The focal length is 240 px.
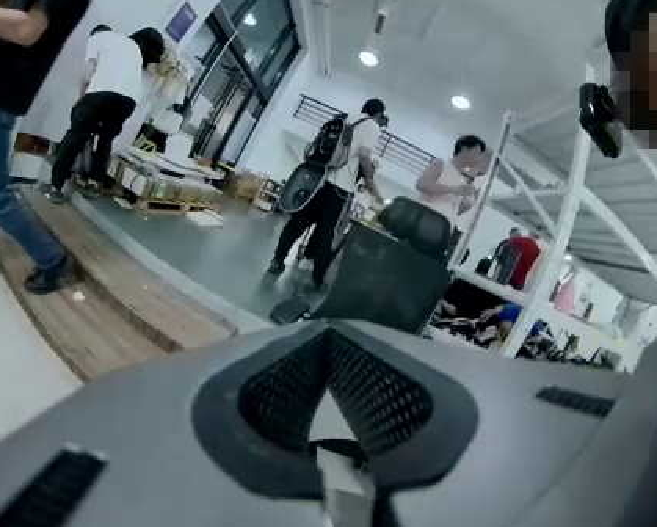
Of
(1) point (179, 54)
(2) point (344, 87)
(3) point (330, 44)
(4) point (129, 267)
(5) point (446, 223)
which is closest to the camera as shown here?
(5) point (446, 223)

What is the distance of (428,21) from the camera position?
2798 millimetres

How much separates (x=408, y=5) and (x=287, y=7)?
260.2cm

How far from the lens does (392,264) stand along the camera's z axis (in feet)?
3.474

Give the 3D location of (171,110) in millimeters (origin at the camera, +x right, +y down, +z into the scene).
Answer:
(-1935, -1751, 2121)

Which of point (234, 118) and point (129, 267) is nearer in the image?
point (129, 267)

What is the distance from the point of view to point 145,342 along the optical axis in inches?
36.60

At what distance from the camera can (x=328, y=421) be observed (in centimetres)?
50.1

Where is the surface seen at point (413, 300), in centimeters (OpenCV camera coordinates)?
(37.4, 17.2, 104.2)

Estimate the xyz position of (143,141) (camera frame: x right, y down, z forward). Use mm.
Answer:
(-2217, -1317, 2089)

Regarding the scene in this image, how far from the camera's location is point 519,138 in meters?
0.983

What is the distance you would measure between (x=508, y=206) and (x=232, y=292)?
1.642 m

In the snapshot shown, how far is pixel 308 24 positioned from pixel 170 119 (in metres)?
4.261

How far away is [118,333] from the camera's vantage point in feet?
2.853

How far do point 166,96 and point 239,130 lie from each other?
3.044 meters

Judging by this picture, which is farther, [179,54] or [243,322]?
[179,54]

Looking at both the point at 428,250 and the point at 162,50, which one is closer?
the point at 428,250

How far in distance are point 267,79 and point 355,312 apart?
579.2cm

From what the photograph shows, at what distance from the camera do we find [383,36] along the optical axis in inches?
144.15

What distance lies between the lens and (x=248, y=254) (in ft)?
7.032

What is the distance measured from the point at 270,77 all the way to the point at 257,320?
5.735m

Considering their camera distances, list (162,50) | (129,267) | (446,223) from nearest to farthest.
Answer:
1. (446,223)
2. (129,267)
3. (162,50)

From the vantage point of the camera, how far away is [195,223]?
6.863ft
